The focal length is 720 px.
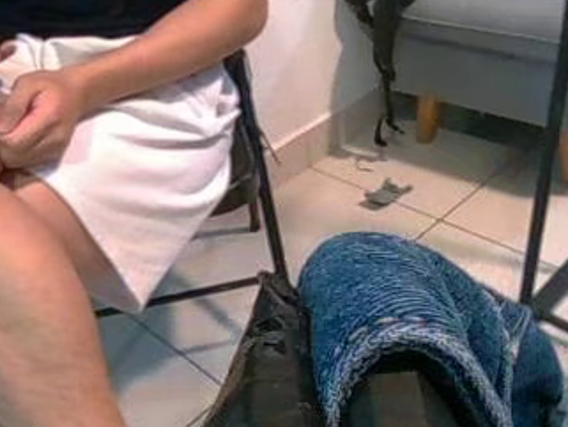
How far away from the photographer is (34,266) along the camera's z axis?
1.824 ft

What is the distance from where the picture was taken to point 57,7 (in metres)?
0.792

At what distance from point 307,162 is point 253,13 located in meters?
0.640

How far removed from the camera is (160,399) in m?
1.015

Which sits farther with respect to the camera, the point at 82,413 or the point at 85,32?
the point at 85,32

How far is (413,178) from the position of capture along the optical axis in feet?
4.513

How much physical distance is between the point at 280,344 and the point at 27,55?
2.573 ft

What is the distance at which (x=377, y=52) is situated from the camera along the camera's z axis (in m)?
1.326

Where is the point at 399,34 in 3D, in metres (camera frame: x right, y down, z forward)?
(0.203, -0.321, 1.316)

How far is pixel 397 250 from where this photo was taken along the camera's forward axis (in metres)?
0.095

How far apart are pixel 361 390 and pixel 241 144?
2.917 ft

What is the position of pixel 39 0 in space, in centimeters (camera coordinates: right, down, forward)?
(-27.2, -23.6, 78.5)

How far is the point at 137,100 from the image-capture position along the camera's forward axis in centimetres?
76.6

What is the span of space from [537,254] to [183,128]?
1.425ft

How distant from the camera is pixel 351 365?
70mm

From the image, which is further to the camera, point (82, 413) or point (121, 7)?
point (121, 7)

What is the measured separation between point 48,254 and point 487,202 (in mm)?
910

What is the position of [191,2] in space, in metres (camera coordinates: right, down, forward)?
(-0.102, -0.230, 0.785)

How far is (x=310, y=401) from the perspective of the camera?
0.227 ft

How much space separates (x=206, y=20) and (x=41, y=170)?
24.4cm
